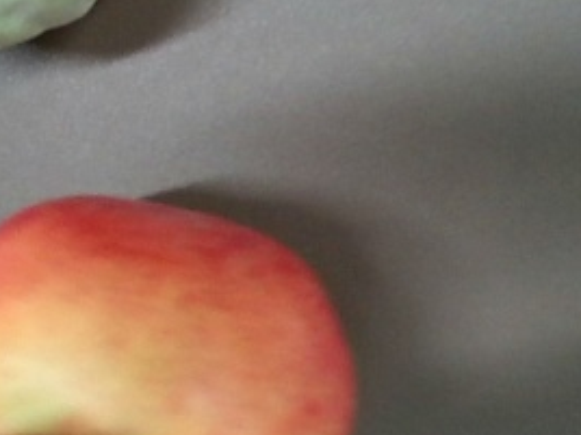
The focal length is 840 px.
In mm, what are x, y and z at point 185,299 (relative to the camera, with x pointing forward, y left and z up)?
(119, 15, -12)

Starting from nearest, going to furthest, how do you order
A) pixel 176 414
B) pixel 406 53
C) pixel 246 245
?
pixel 176 414 < pixel 246 245 < pixel 406 53

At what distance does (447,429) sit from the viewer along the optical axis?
7.02 inches

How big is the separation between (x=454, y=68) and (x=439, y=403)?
68mm

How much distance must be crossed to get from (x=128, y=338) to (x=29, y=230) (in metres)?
0.025

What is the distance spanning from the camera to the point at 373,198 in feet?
0.559

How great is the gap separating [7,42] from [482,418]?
0.388ft

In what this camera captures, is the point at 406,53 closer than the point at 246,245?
No

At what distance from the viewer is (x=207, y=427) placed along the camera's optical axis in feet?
0.376

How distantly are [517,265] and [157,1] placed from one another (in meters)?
0.088

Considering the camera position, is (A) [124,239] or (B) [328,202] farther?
(B) [328,202]

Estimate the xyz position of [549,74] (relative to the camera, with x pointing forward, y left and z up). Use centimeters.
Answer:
(16.2, -4.7, 2.7)

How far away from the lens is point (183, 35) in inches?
6.60

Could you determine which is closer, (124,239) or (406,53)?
(124,239)

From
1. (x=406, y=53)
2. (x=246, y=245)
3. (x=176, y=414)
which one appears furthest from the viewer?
(x=406, y=53)

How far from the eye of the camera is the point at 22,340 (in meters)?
0.113

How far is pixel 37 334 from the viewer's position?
113 millimetres

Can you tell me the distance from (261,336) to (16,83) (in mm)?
88

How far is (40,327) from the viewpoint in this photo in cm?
11.3

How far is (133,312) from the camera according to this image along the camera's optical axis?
0.116m

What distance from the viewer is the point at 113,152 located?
0.175m

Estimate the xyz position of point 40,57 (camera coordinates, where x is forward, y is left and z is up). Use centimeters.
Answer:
(17.2, 5.3, 3.4)
